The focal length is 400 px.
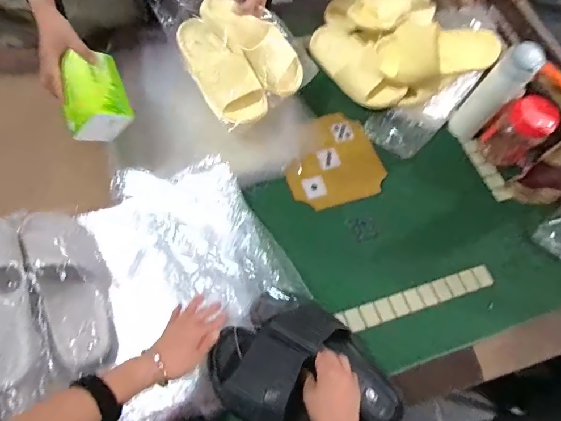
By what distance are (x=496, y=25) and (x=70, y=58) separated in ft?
3.435

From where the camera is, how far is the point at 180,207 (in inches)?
28.71

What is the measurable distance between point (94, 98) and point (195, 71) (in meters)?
0.207

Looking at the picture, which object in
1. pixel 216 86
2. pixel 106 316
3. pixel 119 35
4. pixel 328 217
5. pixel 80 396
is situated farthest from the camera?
pixel 119 35

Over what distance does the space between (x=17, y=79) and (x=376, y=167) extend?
90.6 centimetres

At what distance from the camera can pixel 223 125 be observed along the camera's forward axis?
2.503 ft

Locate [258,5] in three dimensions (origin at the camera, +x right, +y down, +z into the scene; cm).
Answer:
(-4.5, -42.2, 81.7)

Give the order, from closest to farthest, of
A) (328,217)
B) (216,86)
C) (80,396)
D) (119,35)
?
(80,396) < (216,86) < (328,217) < (119,35)

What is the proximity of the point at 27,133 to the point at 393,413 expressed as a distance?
1.064 m

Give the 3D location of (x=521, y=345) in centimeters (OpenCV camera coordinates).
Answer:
(44.0, 24.8, 77.0)

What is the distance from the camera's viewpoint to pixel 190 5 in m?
0.775

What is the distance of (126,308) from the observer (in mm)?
694

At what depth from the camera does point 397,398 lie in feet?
2.010

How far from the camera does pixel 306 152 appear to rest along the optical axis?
0.866 meters

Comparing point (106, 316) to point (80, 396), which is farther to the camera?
point (106, 316)

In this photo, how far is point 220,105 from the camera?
0.756 m

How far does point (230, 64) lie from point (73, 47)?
27.4cm

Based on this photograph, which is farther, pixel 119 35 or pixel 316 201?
pixel 119 35

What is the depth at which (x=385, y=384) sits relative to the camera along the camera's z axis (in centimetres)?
62.0

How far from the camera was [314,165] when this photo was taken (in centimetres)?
85.8

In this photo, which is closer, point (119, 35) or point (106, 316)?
point (106, 316)

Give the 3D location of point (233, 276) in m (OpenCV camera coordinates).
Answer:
(-0.084, 0.118, 0.708)

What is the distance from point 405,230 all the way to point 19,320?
0.706 m
